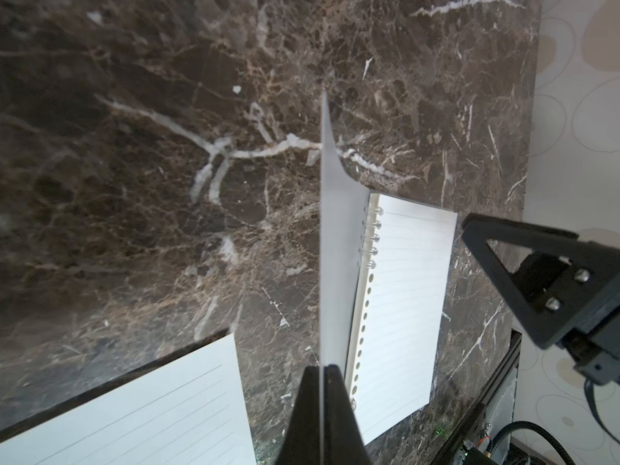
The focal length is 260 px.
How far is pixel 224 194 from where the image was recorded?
135 mm

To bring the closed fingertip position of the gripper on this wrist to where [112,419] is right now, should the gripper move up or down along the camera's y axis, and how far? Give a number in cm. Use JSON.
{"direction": "down", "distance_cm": 2.6}

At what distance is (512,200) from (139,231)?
1.640 ft

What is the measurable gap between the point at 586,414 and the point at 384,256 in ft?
2.27

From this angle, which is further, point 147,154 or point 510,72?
point 510,72

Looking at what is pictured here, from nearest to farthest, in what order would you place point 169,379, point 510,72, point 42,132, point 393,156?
point 42,132, point 169,379, point 393,156, point 510,72

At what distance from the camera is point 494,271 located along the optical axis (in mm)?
173

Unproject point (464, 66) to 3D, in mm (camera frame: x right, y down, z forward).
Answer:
(161, -161, 263)

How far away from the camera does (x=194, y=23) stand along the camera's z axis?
11.8 centimetres

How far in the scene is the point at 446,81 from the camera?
24.7cm

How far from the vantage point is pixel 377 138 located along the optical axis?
7.79 inches

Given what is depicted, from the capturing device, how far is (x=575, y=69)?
41.7 centimetres

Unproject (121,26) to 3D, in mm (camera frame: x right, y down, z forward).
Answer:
(-73, -75, 104)

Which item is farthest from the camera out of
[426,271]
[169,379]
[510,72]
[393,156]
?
[510,72]

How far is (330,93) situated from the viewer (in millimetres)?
166

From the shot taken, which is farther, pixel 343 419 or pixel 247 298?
pixel 247 298

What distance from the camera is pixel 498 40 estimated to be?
0.991 feet

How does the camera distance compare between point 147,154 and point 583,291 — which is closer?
point 147,154

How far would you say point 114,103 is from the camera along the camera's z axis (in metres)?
0.10

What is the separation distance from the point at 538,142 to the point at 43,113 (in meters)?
0.66

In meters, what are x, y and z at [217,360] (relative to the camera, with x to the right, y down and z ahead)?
(-0.049, 0.065, 0.143)

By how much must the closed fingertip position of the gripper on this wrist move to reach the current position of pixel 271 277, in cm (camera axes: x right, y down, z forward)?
(-2.7, -2.5, 6.2)

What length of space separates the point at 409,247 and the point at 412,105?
11.4cm

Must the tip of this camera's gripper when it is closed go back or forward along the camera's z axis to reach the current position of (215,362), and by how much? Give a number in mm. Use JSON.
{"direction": "forward", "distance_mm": 47}

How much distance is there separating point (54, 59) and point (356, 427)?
148mm

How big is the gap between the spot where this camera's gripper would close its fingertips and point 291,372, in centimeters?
9.2
